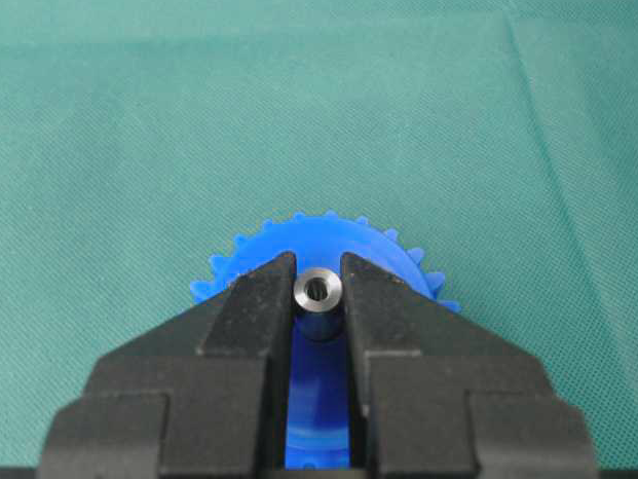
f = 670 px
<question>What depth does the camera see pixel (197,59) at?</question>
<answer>26.6 cm</answer>
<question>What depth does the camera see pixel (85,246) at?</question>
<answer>22.6 cm</answer>
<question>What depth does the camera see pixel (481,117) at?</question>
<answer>25.3 cm</answer>
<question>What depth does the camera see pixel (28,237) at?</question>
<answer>22.8 cm</answer>
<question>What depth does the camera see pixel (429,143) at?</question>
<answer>24.8 cm</answer>
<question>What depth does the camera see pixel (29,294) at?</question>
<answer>21.8 cm</answer>
